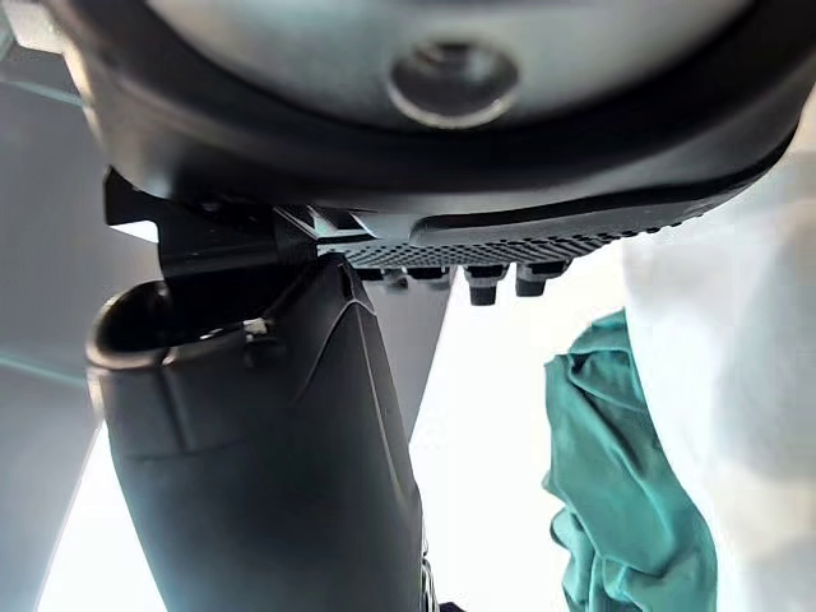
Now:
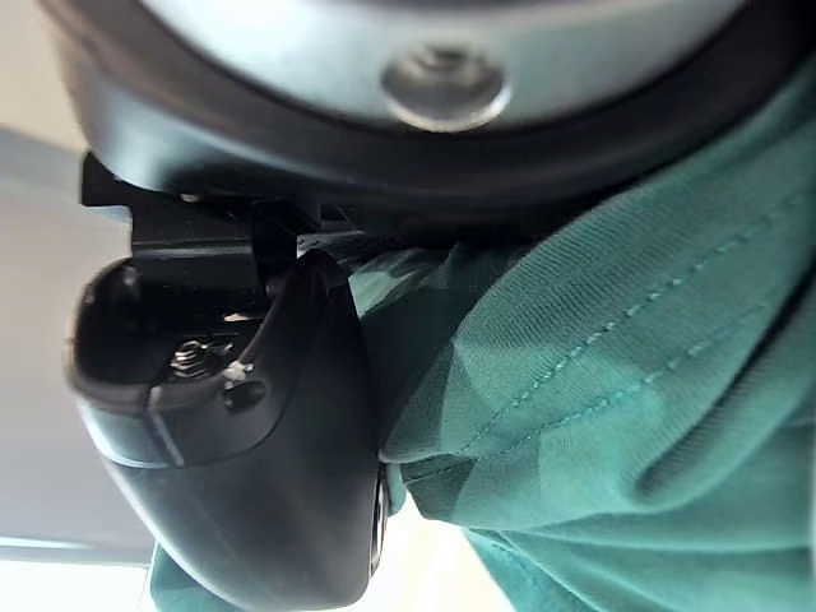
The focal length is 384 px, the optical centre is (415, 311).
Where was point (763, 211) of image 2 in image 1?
out of view
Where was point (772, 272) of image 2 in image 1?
out of view
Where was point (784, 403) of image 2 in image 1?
out of view
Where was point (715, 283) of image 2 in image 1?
out of view
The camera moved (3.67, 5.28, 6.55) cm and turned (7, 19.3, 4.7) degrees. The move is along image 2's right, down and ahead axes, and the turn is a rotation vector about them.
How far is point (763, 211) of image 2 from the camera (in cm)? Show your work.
Same point in image 1: out of view, so can't triangulate
Estimated depth ≈ 4.5 cm
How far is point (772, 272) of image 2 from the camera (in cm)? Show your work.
Same point in image 1: out of view, so can't triangulate
Estimated depth ≈ 4.4 cm
